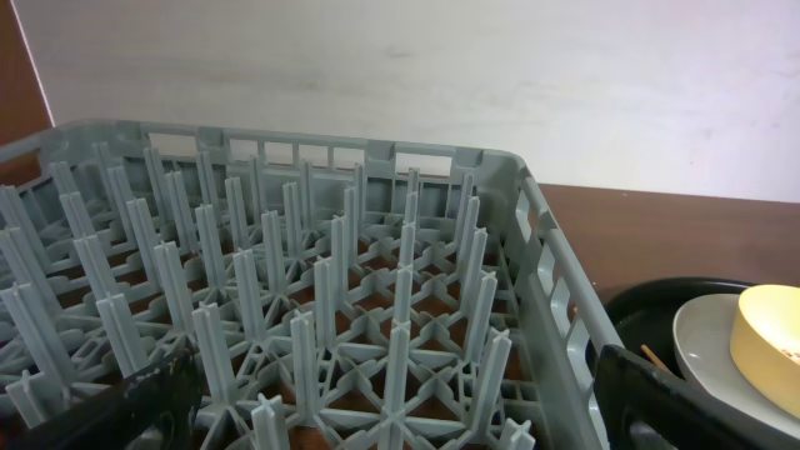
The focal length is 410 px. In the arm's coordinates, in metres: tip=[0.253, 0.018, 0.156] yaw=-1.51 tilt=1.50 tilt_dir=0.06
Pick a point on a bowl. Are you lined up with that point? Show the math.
Bowl: pixel (770, 363)
Spot straight below the gripper: below the picture
Gap right in the picture ≈ 0.266 m
Gap up in the picture ≈ 0.130 m
Picture right, in the arm's axes = (cos(yaw), sin(yaw)) = (cos(-1.51), sin(-1.51)) = (0.061, -0.998)
Picture up, in the arm's axes = (-sin(yaw), cos(yaw)) = (0.998, 0.061)
Move = gap right × picture right + gap up × picture up = 0.266 × (0.061, -0.998) + 0.130 × (0.998, 0.061) = (0.146, -0.258) m
Target = tip + move = (0.253, 0.018) + (0.146, -0.258) = (0.399, -0.240) m
Length of the move = √(0.146² + (-0.258)²) = 0.296 m
Lined up (within 0.02 m)? 0.296 ≥ 0.02, so no
